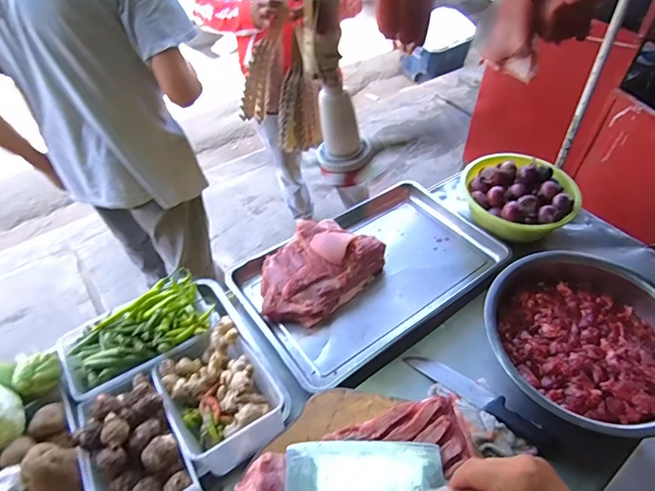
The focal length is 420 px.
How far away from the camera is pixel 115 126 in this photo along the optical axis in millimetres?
1092

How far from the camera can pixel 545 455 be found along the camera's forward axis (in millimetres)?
685

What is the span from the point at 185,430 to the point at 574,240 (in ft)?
3.42

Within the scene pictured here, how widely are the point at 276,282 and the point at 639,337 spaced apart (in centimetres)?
75.5

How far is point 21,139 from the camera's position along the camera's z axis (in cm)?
120.6

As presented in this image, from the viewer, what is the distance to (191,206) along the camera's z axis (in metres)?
1.35

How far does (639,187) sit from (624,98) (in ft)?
1.29

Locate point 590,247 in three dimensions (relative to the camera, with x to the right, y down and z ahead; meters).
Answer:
(0.714, 0.006, 1.069)

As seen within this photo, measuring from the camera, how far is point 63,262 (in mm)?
2173

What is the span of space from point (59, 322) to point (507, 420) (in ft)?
6.11

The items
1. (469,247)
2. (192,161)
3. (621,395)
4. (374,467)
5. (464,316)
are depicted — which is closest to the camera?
(374,467)

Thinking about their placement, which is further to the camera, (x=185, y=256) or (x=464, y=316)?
(x=185, y=256)

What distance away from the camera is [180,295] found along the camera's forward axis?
86.7cm

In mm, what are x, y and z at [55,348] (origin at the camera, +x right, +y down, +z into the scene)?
(-497, 192, 827)

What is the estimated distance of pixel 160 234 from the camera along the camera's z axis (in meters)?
1.35

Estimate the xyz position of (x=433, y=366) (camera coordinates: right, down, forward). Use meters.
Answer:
(0.219, 0.249, 0.832)

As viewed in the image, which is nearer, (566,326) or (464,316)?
(566,326)

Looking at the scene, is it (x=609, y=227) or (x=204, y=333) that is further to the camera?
(x=609, y=227)

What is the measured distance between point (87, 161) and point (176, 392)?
699 mm

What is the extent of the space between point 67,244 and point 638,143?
2635 mm

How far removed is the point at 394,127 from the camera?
9.081 ft

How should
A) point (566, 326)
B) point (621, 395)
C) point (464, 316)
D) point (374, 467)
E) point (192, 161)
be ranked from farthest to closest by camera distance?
point (192, 161), point (464, 316), point (566, 326), point (621, 395), point (374, 467)

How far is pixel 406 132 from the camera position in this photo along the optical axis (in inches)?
110.96
